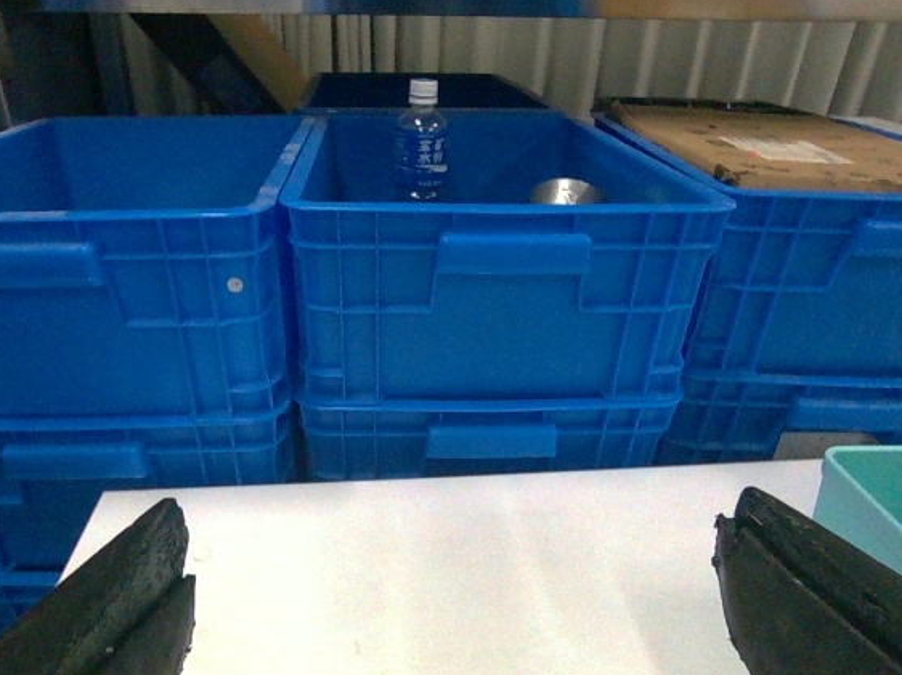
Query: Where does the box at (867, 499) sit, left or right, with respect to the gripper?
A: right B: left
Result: A
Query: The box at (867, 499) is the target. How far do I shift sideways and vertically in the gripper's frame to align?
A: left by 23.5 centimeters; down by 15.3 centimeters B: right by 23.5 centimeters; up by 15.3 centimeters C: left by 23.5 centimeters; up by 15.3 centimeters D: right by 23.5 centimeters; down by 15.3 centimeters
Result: D
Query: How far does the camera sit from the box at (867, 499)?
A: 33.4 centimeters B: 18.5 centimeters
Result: A
